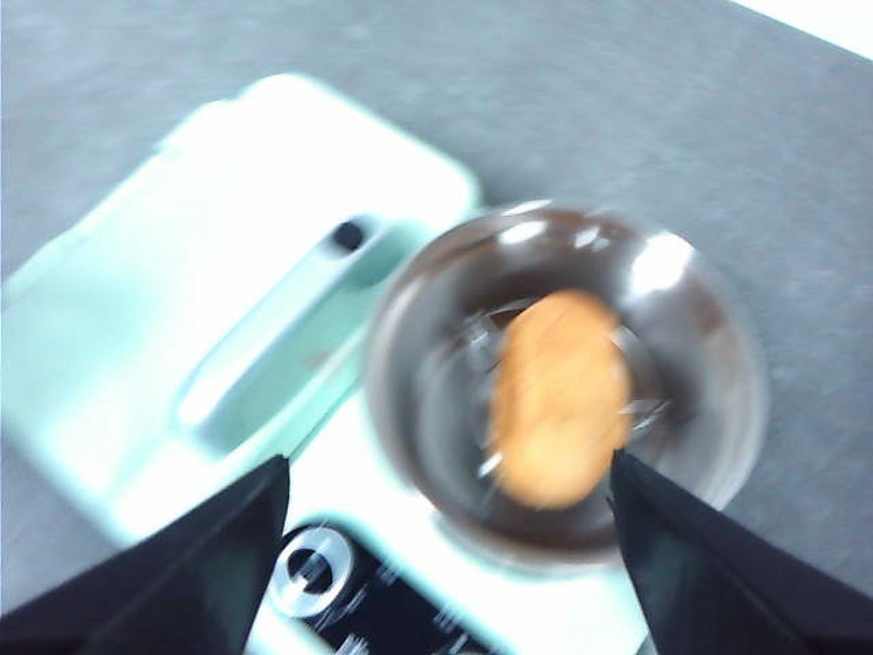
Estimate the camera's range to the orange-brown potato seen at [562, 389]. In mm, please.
around 243 mm
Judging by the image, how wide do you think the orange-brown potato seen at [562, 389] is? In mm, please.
around 56 mm
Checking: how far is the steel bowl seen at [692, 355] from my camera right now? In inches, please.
around 10.4 in
